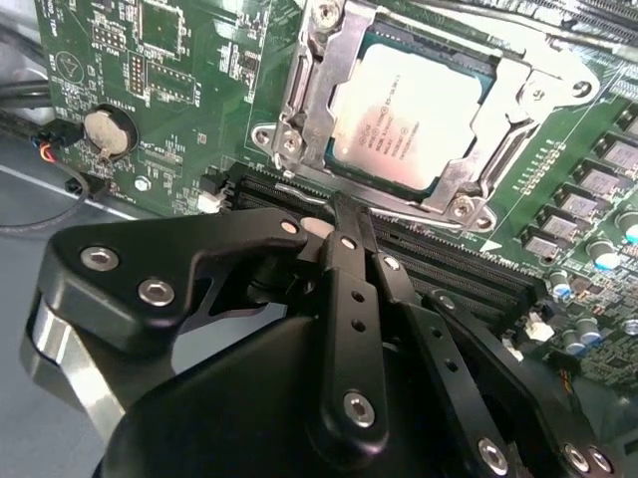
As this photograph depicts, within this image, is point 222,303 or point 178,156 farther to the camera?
point 178,156

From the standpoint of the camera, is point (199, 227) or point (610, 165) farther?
point (610, 165)

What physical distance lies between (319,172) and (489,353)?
0.093m

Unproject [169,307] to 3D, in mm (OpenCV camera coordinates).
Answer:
(-26, 12, 69)

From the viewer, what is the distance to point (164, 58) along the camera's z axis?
14.9cm

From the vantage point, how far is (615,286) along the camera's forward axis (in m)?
0.163

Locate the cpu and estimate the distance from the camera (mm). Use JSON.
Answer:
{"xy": [414, 117], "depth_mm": 132}

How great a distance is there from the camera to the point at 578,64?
118 millimetres

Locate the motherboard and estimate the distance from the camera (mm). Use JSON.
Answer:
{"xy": [170, 91], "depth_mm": 157}

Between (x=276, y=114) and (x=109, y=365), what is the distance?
11.3cm

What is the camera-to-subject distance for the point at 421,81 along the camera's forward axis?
125 millimetres

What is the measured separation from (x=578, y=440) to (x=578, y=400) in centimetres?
12.8

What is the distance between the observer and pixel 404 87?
0.418 ft

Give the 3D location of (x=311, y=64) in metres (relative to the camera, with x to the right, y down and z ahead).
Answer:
(-0.002, -0.058, 0.132)

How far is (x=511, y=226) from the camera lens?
157 mm

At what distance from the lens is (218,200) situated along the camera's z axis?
0.164 meters

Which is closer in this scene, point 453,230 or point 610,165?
point 610,165

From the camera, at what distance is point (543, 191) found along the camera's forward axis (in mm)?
146

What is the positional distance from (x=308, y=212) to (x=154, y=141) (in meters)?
0.076
